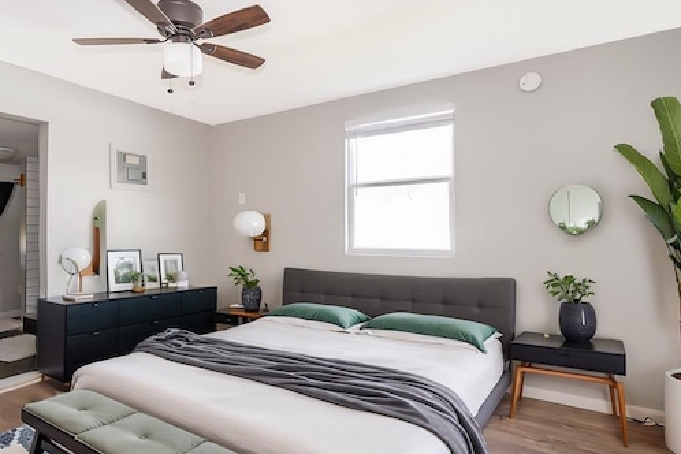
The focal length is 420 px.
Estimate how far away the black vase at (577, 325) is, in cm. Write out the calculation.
Edge pixels: (577, 301), (577, 343)
Real size ≈ 29.1 cm
Apparent size = 343 − 301 = 42 px
Depth = focal length × real size ÷ apparent size = 420 × 29.1 ÷ 42 = 291.0 cm
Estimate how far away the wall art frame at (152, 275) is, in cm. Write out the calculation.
Edge pixels: (149, 258), (152, 288)
Real size ≈ 32.5 cm
Apparent size = √((152 − 149)² + (288 − 258)²) = 30 px
Depth = focal length × real size ÷ apparent size = 420 × 32.5 ÷ 30 = 455.0 cm
